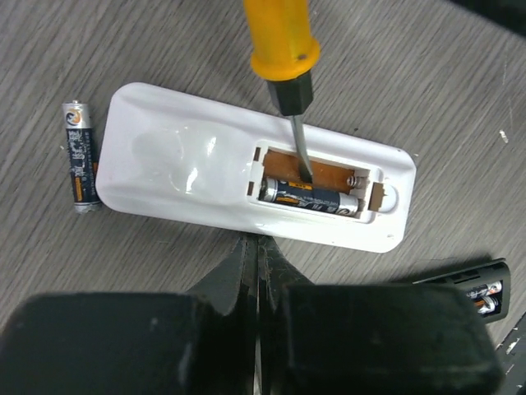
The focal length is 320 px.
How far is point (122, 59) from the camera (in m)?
0.126
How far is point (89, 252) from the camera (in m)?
0.138
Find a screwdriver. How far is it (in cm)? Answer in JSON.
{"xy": [285, 53], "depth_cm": 8.1}
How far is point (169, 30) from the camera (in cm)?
12.8
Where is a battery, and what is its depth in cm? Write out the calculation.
Position in the image: (83, 160)
Edge pixels: (76, 100), (89, 210)
Apparent size = sqrt((89 - 76)**2 + (210 - 100)**2) = 111 px
Real size ~ 4.2 cm
Distance = focal length * real size / apparent size = 320 * 4.2 / 111 = 12.1 cm
